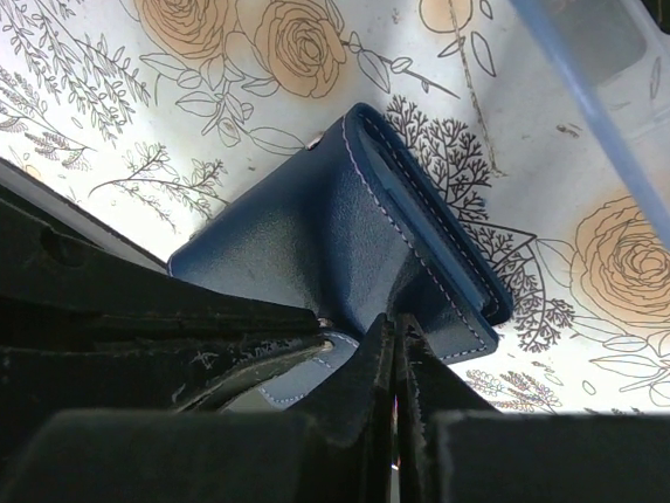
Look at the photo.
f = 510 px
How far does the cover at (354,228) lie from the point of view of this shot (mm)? about 135 mm
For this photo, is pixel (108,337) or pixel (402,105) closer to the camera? pixel (108,337)
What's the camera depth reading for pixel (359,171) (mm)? about 126 mm
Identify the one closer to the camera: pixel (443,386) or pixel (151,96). pixel (443,386)
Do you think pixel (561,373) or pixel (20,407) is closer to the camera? pixel (20,407)
